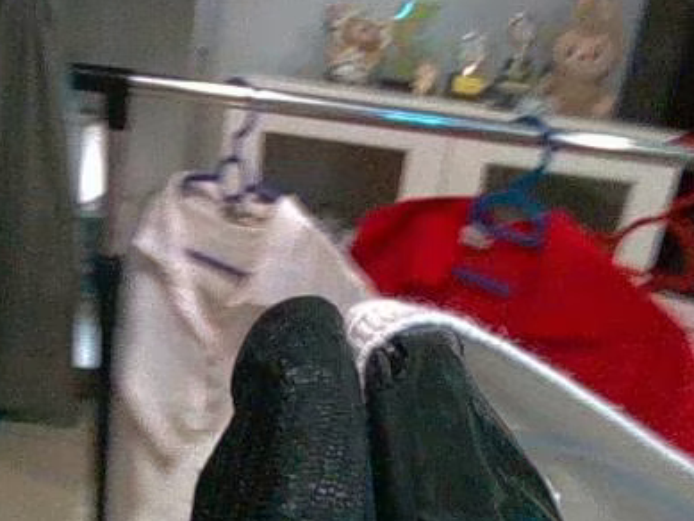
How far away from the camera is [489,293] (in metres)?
0.685

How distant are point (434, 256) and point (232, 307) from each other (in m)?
0.206

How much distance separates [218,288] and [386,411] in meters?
0.621

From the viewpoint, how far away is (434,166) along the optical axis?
117.9 cm

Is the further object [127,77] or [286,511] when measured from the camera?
[127,77]

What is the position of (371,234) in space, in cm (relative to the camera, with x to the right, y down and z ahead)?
(2.6, -2.7, 77.6)

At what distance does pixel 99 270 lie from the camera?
665mm

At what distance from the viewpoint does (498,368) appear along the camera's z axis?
106 mm

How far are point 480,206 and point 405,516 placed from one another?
2.161 ft

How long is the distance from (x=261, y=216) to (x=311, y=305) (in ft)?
1.877

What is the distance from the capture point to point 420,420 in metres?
0.071

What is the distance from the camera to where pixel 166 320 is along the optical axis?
713 millimetres

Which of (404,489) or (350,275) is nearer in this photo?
(404,489)

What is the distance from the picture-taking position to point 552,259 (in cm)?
64.2

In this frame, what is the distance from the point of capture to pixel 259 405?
0.070 m

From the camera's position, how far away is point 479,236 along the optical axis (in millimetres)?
699

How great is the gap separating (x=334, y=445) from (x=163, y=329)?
0.680 m

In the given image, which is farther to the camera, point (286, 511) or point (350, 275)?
point (350, 275)

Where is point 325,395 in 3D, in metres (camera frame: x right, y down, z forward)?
(-0.002, 0.013, 0.071)

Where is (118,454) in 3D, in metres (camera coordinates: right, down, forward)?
(-0.246, 0.209, 0.760)

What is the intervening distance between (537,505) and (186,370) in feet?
2.211
